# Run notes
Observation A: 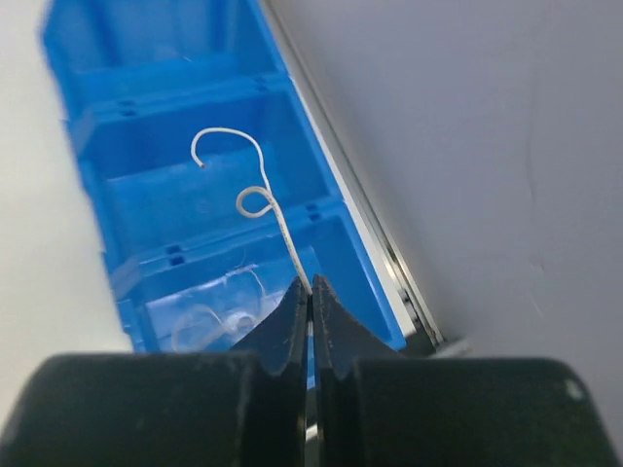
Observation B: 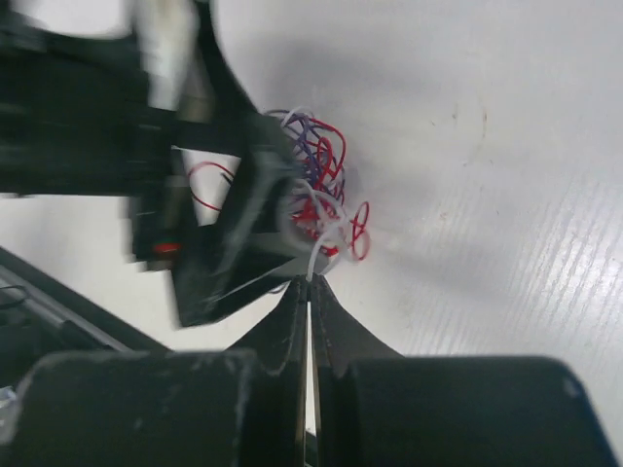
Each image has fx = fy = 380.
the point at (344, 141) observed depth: 256 millimeters
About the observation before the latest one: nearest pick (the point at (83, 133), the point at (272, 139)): the point at (83, 133)
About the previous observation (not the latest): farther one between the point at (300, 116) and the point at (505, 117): the point at (300, 116)
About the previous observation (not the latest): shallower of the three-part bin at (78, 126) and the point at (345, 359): the point at (345, 359)
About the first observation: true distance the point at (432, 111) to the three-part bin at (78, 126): 360 millimeters
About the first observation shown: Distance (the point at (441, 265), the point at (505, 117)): 202 millimeters
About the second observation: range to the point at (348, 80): 254 millimeters
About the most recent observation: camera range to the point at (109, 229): 363 millimeters
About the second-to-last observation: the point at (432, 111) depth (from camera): 407 millimeters
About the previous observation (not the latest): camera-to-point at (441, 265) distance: 478 millimeters
